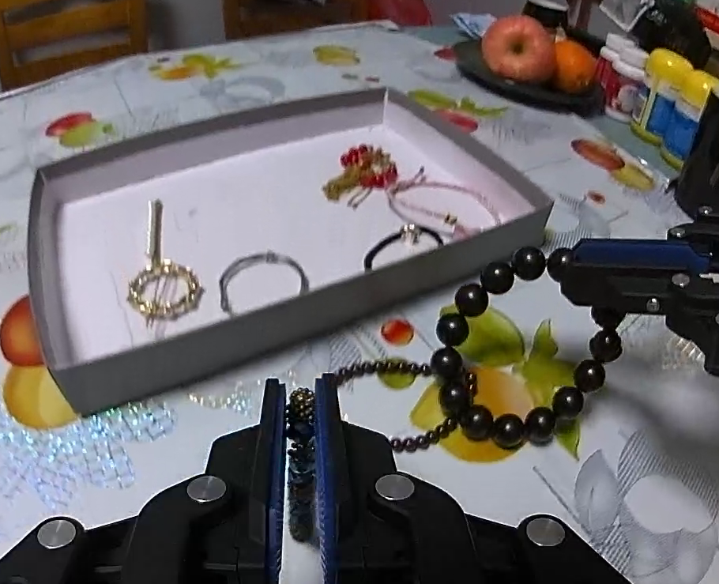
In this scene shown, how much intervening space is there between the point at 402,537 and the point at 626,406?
0.666 feet

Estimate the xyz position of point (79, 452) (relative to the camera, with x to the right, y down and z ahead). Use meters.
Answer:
(-0.120, 0.072, 0.179)

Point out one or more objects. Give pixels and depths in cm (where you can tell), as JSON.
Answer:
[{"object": "grey shallow tray", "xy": [303, 314], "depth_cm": 22.1}, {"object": "black large-bead bracelet", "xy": [507, 352]}, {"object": "dark small-bead bracelet", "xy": [300, 449]}, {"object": "thin dark purple bead bracelet", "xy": [382, 376]}]

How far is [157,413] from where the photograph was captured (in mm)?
200

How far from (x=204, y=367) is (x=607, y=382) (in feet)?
0.681

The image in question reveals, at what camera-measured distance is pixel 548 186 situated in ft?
1.242

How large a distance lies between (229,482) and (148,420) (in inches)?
5.31

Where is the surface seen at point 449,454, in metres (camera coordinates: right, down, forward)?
(0.040, 0.070, 0.202)

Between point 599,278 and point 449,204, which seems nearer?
point 599,278

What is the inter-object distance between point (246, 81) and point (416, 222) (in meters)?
0.299

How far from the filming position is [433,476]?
0.194m

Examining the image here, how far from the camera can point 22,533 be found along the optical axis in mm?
146

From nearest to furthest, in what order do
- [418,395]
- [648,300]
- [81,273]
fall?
[648,300] → [418,395] → [81,273]

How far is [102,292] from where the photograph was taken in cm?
24.6

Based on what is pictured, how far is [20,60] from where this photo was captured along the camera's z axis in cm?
91.3

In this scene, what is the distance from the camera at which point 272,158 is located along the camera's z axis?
1.184 feet

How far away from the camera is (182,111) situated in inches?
16.80

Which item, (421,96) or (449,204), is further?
(421,96)
